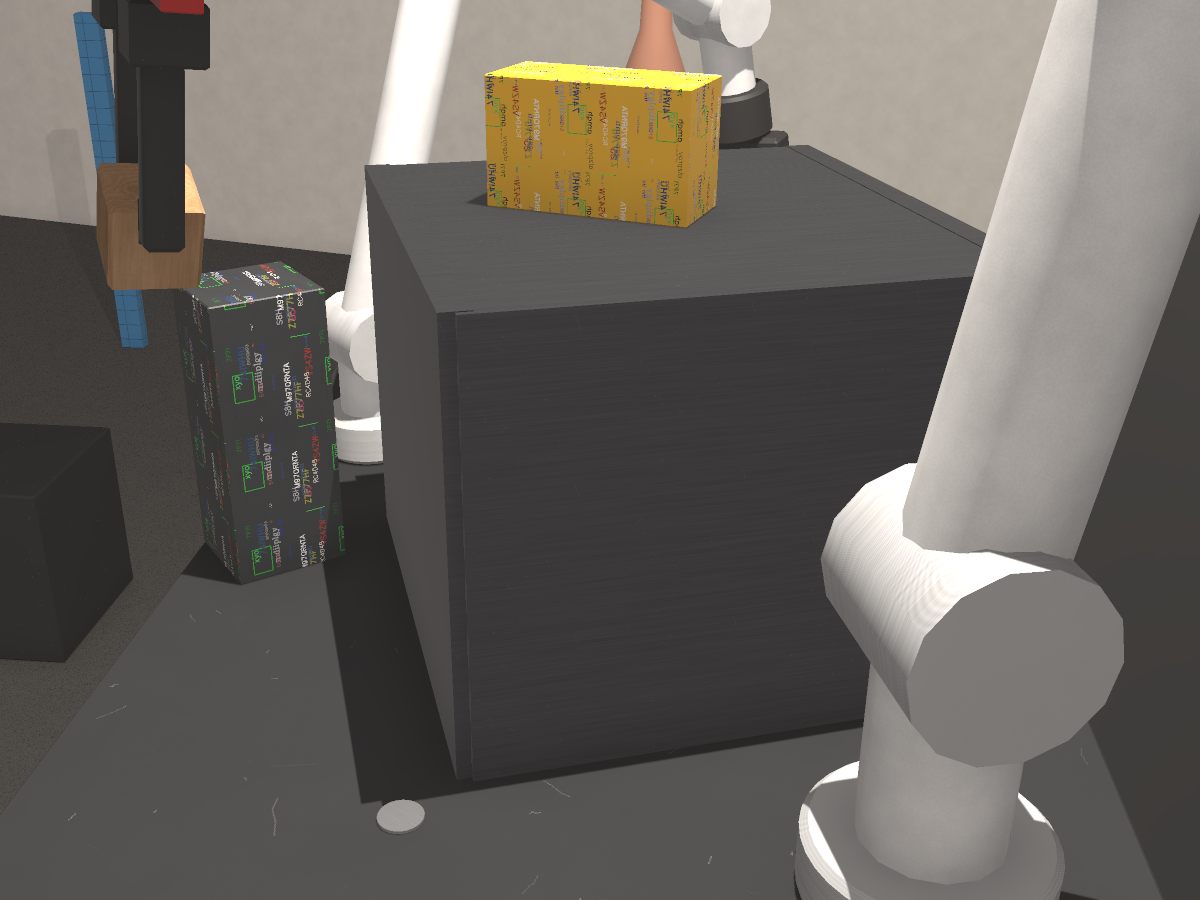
Q: Which is closer to where the photo was taken from, the box located at (603, 142) or the spot at pixel (962, 840)?
A: It looks like the spot at pixel (962, 840) is nearer.
Q: Which is closer to where the photo was taken from, the spot at pixel (418, 601) or the spot at pixel (471, 630)?
A: It looks like the spot at pixel (471, 630) is nearer.
Q: Which is closer to where the photo was taken from, the spot at pixel (949, 2) or the cube located at (123, 235)?
A: It looks like the cube located at (123, 235) is nearer.
Q: Which is closer to where the photo was taken from, the coin located at (400, 816) or the spot at pixel (145, 388)?
A: It looks like the coin located at (400, 816) is nearer.
Q: is the spot at pixel (668, 557) closer than 37cm to the camera
A: No
Q: Estimate the distance between the camera and the spot at pixel (821, 849).
A: It's roughly 59.7cm from the lens.
Q: If you stretched a string from the cube located at (123, 235) straight to the coin located at (400, 816), how long would it be?
A: Close to 35.8cm.
